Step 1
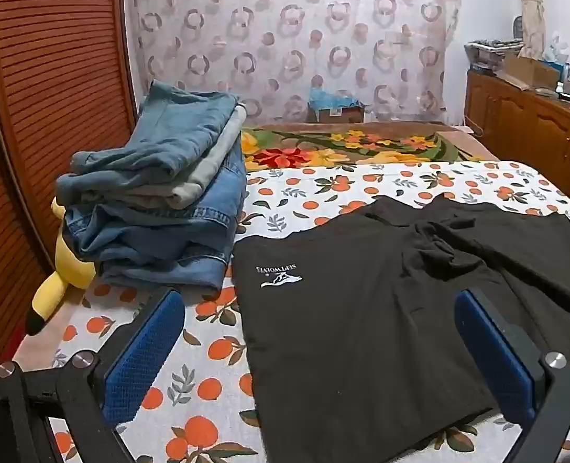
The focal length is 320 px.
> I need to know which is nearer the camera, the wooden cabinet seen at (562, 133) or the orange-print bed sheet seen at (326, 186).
The orange-print bed sheet.
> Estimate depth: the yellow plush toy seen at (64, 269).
575 mm.
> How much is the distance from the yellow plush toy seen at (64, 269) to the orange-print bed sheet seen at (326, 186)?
567 mm.
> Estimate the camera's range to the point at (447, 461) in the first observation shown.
150 mm.
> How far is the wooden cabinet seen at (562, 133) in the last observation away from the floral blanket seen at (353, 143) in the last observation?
1057 mm.
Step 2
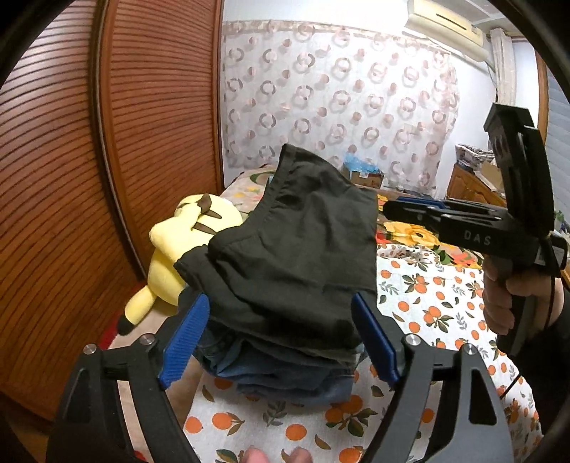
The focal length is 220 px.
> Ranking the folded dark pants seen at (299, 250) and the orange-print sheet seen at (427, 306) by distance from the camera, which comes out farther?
The orange-print sheet.
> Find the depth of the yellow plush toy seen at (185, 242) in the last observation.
496 mm.
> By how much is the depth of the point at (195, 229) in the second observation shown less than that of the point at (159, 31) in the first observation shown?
1228 mm.
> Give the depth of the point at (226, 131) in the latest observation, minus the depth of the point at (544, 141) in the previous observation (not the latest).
736 mm.
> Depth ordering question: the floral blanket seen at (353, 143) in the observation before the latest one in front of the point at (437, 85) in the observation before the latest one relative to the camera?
Yes.
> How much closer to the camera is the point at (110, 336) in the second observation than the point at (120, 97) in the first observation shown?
644 mm.
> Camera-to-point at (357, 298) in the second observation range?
102 mm.
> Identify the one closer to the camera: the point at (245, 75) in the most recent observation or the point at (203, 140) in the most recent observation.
The point at (203, 140) in the most recent observation.
